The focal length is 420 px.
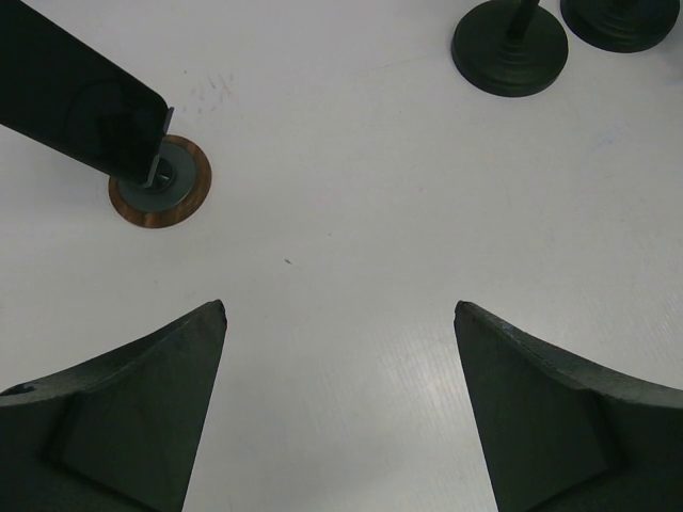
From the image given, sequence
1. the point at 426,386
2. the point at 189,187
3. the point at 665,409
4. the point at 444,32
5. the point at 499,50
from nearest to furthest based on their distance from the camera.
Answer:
the point at 665,409 < the point at 426,386 < the point at 189,187 < the point at 499,50 < the point at 444,32

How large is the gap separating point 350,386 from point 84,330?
0.23m

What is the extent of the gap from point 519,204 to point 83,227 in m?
0.39

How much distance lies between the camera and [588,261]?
1.157 ft

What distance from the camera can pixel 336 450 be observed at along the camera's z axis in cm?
31.3

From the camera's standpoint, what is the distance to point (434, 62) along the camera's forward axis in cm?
41.9

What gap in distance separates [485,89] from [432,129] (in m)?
0.07

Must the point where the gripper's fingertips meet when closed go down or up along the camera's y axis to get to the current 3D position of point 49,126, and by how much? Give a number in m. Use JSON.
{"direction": "up", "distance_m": 0.103}

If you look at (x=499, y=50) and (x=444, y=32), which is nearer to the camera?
(x=499, y=50)

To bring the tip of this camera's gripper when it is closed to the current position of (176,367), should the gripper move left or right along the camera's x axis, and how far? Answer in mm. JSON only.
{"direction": "left", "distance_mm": 42}

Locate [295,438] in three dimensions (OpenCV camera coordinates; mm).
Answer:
(-37, 134, 316)

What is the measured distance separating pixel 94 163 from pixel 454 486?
1.122 ft

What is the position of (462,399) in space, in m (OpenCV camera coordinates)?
(0.091, 0.105, 0.322)

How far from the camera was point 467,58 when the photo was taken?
1.325 ft

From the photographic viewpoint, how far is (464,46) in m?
0.41

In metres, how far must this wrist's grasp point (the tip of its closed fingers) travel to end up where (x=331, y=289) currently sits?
0.20

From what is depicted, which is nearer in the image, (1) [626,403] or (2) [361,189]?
(1) [626,403]

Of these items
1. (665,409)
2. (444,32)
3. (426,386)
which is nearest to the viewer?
(665,409)

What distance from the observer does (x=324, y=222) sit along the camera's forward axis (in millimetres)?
369

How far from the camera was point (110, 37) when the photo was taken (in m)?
0.44

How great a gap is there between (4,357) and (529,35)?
55.3 cm

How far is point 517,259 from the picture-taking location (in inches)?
13.97

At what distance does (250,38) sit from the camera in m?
0.43

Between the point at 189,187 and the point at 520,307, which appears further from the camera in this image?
the point at 189,187

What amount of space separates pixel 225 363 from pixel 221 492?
93 mm

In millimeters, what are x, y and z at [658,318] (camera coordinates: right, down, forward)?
(256, 45, 337)

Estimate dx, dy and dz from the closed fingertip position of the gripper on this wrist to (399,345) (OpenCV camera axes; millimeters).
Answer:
(46, 49, 186)
